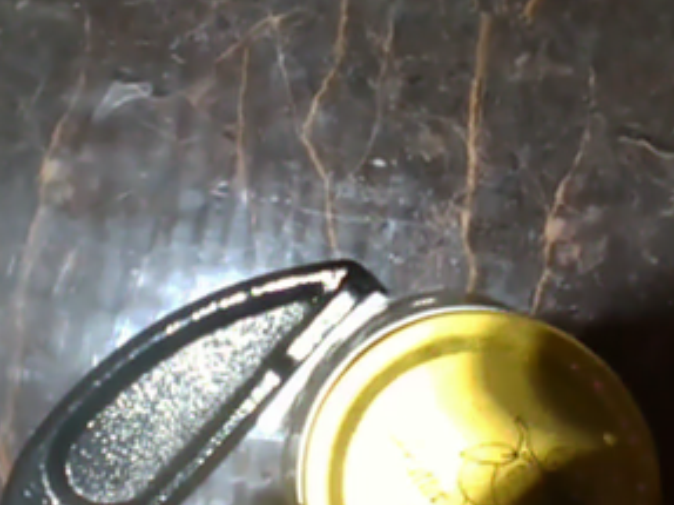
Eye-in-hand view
Estimate depth: point (604, 290). A rough figure will do. Spell it out.
Answer: thirty centimetres
Camera distance of point (247, 320)? A rough figure will do. Spell it out.
Answer: twenty-nine centimetres
how far point (247, 320) from point (386, 22)
A rough figure will do. Spell it out.
Answer: ten centimetres
the depth at point (327, 149)? A rough figure will do. Spell it out.
Answer: thirty-one centimetres
how far apart point (604, 290) and point (585, 17)
A rough figure will do. Spell it out.
Answer: eight centimetres
Kindly provide the distance between point (327, 149) and point (358, 278). A rough figure will do. Spell it out.
Answer: four centimetres
What's the range from the camera to point (386, 22)? A rough figure will do. Spell it out.
Answer: thirty-one centimetres
Let me know the depth of point (205, 97). A rough figure will do. Spell it out.
Answer: thirty-one centimetres
